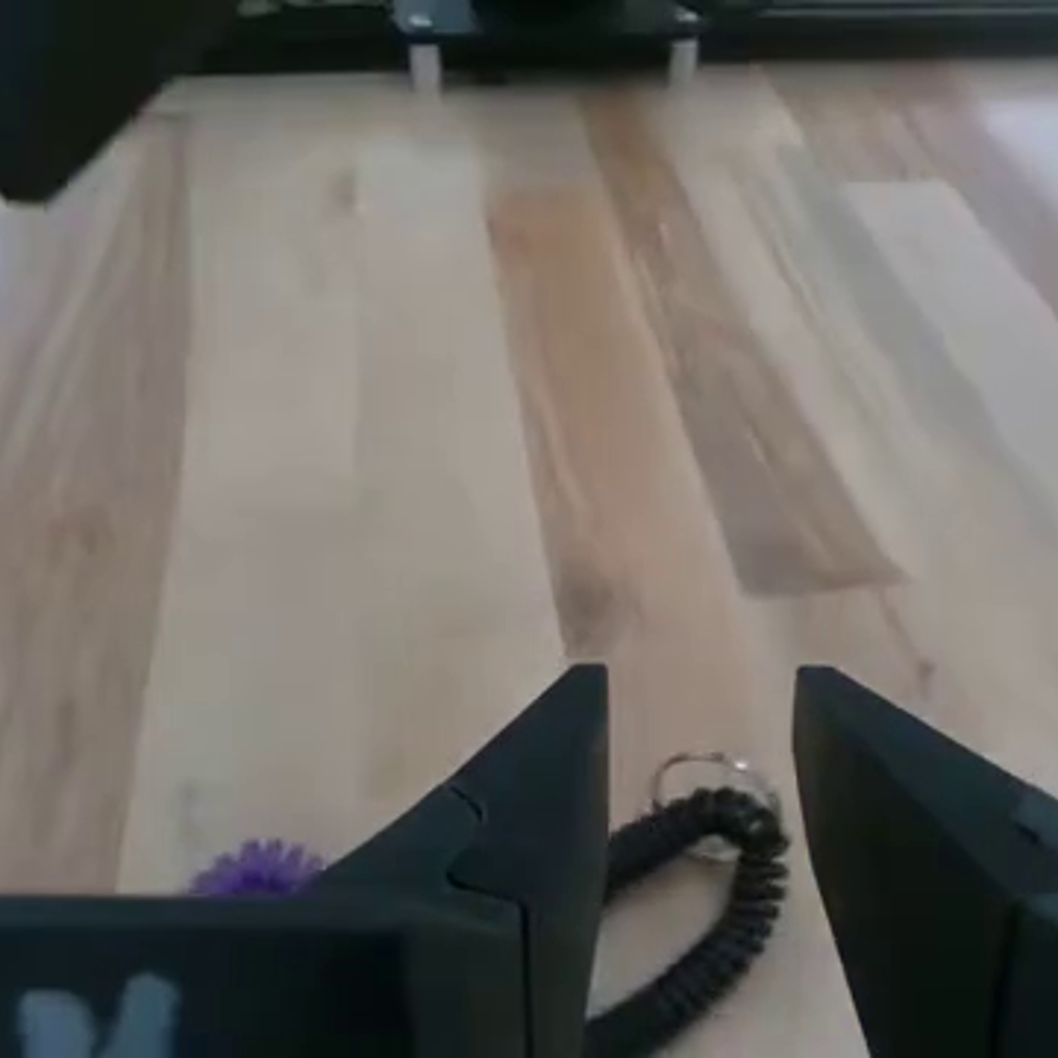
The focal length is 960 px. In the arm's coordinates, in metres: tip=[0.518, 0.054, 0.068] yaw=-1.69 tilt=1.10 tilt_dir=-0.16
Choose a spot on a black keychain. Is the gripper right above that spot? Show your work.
Black keychain: at (683, 871)
Spot straight below the gripper: (639, 945)
Error right in the image ≈ 0.008 m
Error up in the image ≈ 0.014 m
Image right, in the arm's axes = (cos(yaw), sin(yaw)) = (cos(-1.69), sin(-1.69)) = (-0.119, -0.993)
Image up, in the arm's axes = (-sin(yaw), cos(yaw)) = (0.993, -0.119)
Move = error right × image right + error up × image up = 0.008 × (-0.119, -0.993) + 0.014 × (0.993, -0.119) = (0.013, -0.010) m
Goal = tip + move = (0.518, 0.054) + (0.013, -0.010) = (0.531, 0.044) m
Length of the move = √(0.013² + (-0.010)²) = 0.016 m
Lined up (within 0.02 m)? 0.016 < 0.02, so yes
